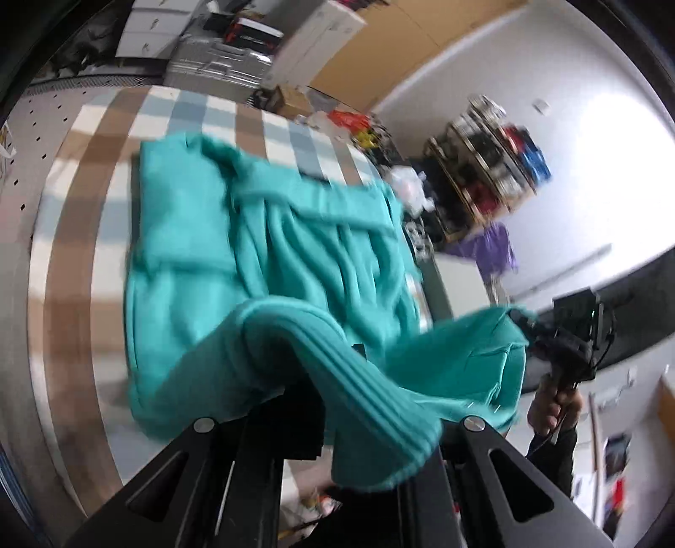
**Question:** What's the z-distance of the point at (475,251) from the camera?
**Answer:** 125.2cm or so.

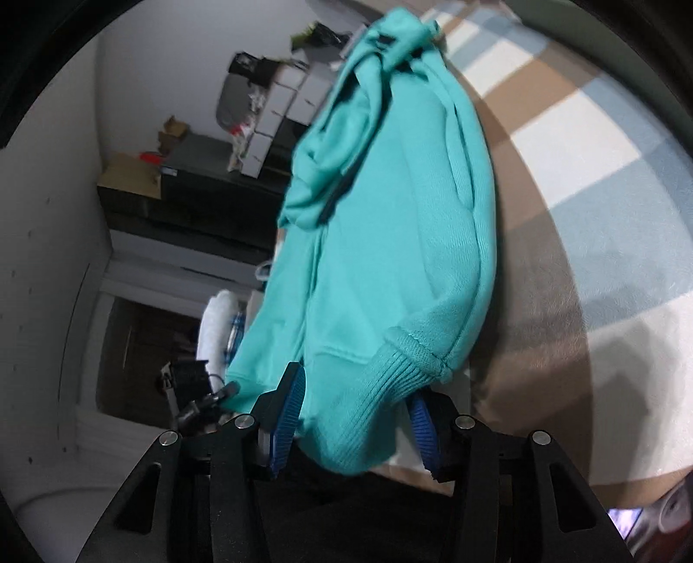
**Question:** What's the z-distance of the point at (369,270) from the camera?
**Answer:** 22.1cm or so.

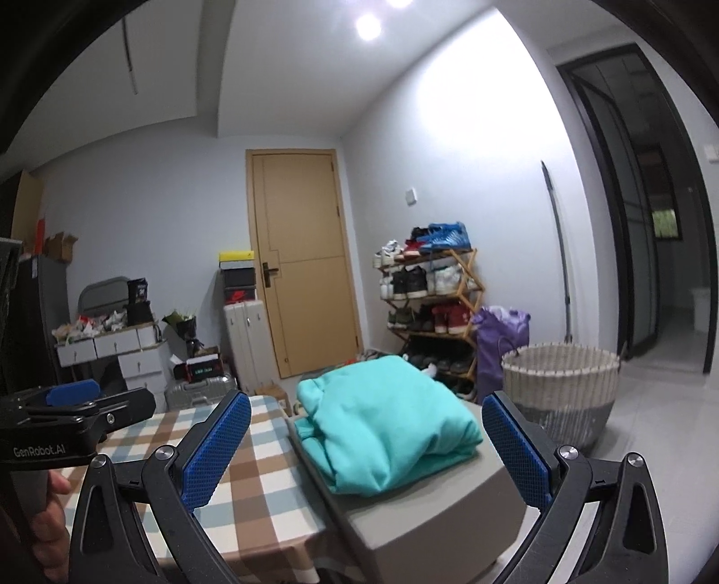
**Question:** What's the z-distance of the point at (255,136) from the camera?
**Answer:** 197.7cm or so.

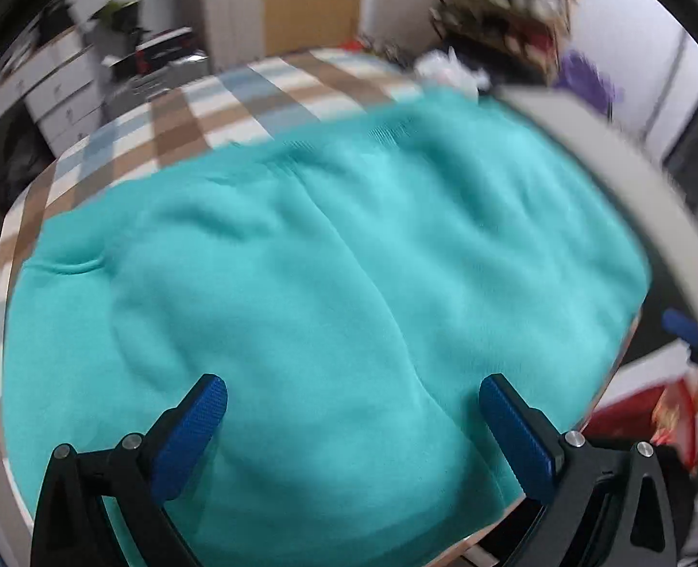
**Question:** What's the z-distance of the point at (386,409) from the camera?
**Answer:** 10.5cm or so.

